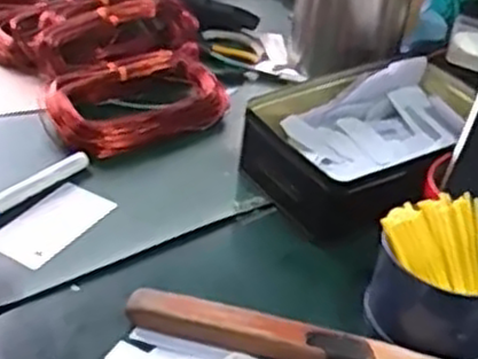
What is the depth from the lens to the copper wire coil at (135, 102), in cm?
79.6
